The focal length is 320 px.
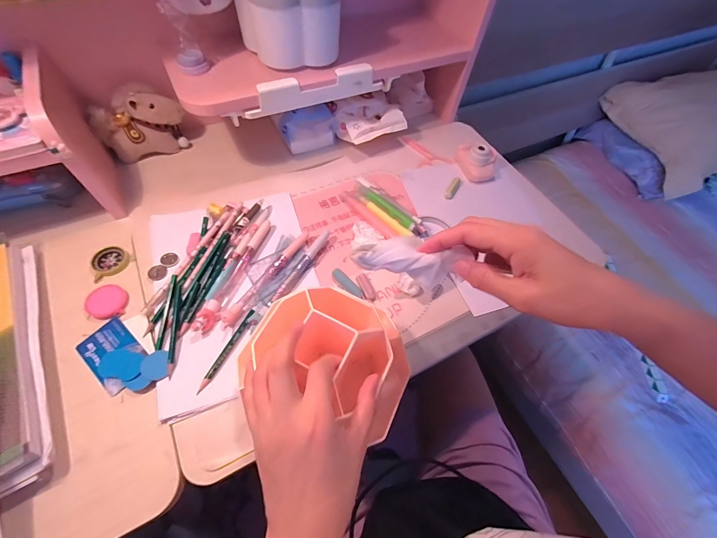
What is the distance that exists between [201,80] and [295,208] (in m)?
0.218

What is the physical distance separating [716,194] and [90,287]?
1.749 m

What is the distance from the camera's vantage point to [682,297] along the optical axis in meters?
0.882

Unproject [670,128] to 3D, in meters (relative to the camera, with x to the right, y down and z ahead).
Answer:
(1.023, -0.461, 1.038)

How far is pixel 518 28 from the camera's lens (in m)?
1.435

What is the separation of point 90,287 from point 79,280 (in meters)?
0.019

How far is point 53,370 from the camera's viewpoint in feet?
1.207

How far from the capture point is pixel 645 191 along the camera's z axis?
1082 millimetres

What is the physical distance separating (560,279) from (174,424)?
401mm

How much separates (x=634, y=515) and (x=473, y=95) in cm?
160.5

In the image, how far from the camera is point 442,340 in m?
0.422

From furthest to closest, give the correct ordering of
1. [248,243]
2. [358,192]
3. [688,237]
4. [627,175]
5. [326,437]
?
[627,175] > [688,237] > [358,192] > [248,243] > [326,437]

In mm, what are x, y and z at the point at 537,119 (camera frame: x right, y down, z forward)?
(771, -645, 1365)

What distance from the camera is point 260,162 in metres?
0.576

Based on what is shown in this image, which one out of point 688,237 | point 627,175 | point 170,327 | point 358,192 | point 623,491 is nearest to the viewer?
point 170,327

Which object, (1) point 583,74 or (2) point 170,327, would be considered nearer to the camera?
(2) point 170,327

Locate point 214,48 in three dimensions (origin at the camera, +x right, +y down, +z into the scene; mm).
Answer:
(-211, -323, 463)

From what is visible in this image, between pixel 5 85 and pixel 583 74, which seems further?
pixel 583 74

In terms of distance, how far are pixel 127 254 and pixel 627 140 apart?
149.1cm

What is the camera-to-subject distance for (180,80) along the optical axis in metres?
0.438

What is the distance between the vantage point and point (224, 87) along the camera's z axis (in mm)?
448

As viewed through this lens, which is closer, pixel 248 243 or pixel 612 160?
pixel 248 243

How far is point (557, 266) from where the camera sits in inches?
8.45
